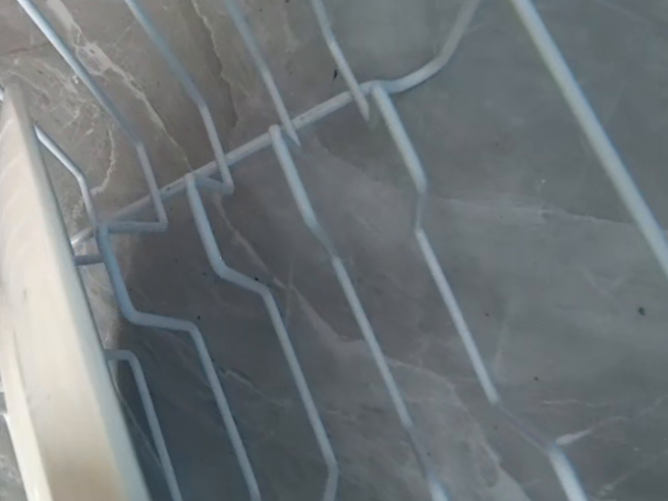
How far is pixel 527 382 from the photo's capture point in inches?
9.53

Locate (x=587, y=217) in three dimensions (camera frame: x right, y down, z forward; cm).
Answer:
(7.5, -1.1, 24.6)

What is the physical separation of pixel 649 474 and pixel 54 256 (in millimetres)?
195

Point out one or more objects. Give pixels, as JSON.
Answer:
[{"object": "white-backed plate", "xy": [80, 430]}]

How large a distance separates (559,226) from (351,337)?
0.073 meters

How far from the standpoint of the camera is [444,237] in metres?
0.249

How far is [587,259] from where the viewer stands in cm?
24.5

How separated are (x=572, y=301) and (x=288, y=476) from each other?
0.105m

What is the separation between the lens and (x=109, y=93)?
0.876 ft

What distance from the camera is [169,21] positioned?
0.880 feet

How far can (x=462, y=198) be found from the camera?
250 mm

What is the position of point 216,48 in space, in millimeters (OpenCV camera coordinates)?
(-48, -75, 265)

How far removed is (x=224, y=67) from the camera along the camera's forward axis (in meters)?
0.263

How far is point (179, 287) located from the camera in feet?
0.838

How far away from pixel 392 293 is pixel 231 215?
62mm
